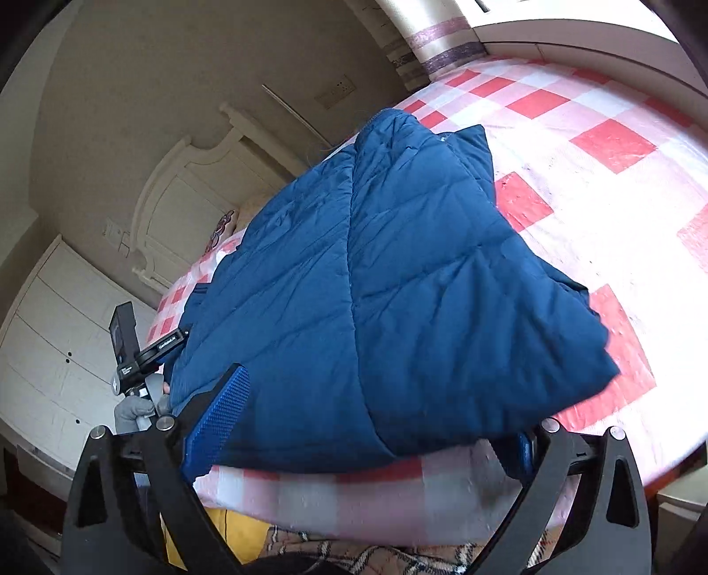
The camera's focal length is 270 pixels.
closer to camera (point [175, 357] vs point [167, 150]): point [175, 357]
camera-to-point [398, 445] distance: 8.7cm
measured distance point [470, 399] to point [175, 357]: 38.7cm
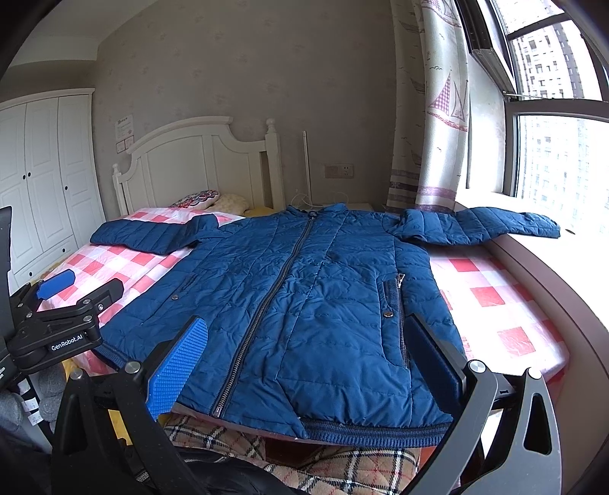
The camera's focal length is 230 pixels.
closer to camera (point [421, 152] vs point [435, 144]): point [435, 144]
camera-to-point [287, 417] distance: 17.4cm
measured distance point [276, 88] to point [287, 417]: 152.6cm
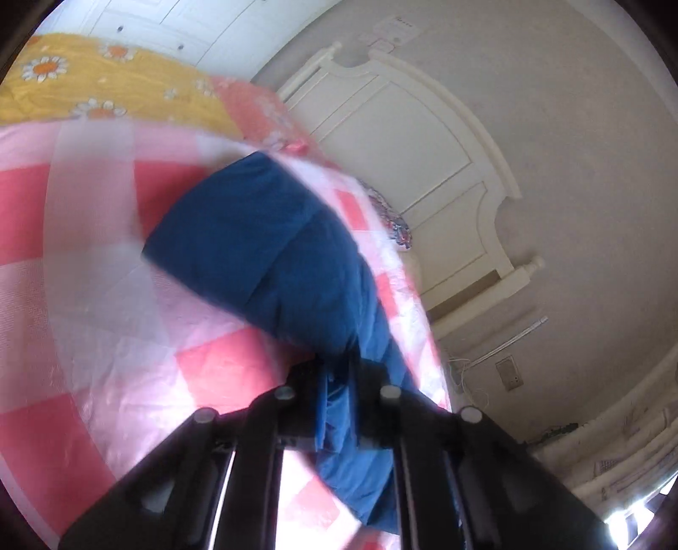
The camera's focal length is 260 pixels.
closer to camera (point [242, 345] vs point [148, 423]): point [148, 423]
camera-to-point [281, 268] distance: 14.1cm
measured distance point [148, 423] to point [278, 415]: 7.8cm
